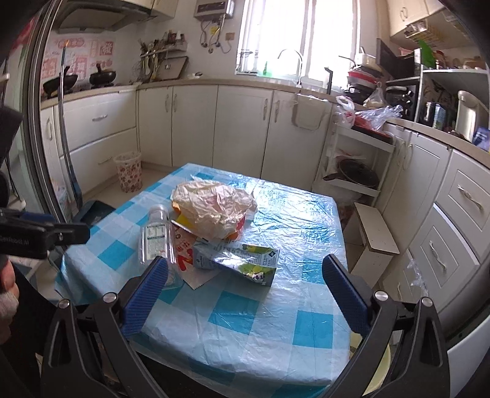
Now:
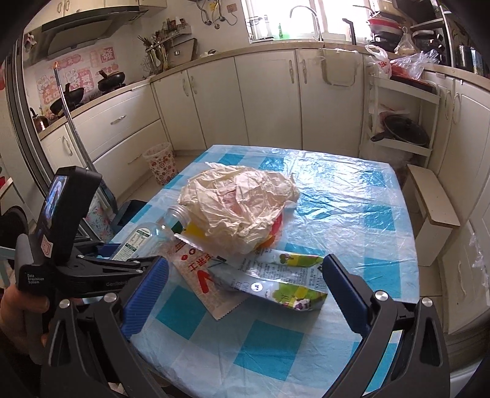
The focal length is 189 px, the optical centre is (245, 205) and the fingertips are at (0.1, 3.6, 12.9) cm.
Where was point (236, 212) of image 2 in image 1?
[217, 210]
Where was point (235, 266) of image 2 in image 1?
[212, 247]
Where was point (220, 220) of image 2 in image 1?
[206, 213]
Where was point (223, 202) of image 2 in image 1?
[207, 203]
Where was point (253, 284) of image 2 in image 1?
[224, 260]
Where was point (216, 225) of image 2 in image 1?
[203, 216]
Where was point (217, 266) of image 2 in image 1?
[200, 245]
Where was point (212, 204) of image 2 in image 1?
[200, 202]
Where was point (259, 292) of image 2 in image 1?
[229, 265]
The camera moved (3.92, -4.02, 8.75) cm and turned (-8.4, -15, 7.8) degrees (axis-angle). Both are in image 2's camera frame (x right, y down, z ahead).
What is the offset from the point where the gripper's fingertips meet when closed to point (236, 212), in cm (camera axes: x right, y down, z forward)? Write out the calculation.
In image 1: (217, 210)
Lens distortion: small
With the camera's turn undone = (217, 210) rotated by (8.4, 15, -7.8) degrees = (266, 183)
Parallax in x = 266 − 236 = 30 px
Pixels from centre = 266 − 245 = 21 px
Depth = (focal length × move right − pixels from centre × move ahead) / parallax = (189 × 3.92 − 21 × 8.75) / 30 = (740.88 − 183.75) / 30 = 557.13 / 30 = 18.6 cm
Right of the camera = (x − centre x) × depth / focal length = (236 − 245) × 18.6 / 189 = -0.9 cm
Down from the camera = (y − centre y) × depth / focal length = (212 − 205) × 18.6 / 189 = 0.7 cm
From the fingertips = (right, down, depth) − fingertips = (-0.9, 0.7, 18.6) − (0.1, 3.6, 12.9) = (-1.0, -2.9, 5.7) cm
Would closing now pinch that exact spot? no
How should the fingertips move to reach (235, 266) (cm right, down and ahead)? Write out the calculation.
In image 1: (212, 247)
Lens distortion: small
With the camera's turn undone = (212, 247) rotated by (8.4, 15, -7.8) degrees = (266, 219)
Parallax in y = 219 − 266 = -47 px
Pixels from centre = 219 − 205 = 14 px
Depth = (focal length × move down − pixels from centre × move ahead) / parallax = (189 × (-4.02) − 14 × 8.75) / (-47) = (-759.78 − 122.5) / (-47) = -882.28 / (-47) = 18.8 cm
Right of the camera ≈ -1.0 cm
Down from the camera ≈ 6.4 cm
From the fingertips = (right, down, depth) − fingertips = (-1.0, 6.4, 18.8) − (0.1, 3.6, 12.9) = (-1.1, 2.8, 5.9) cm
Would closing now pinch that exact spot? no
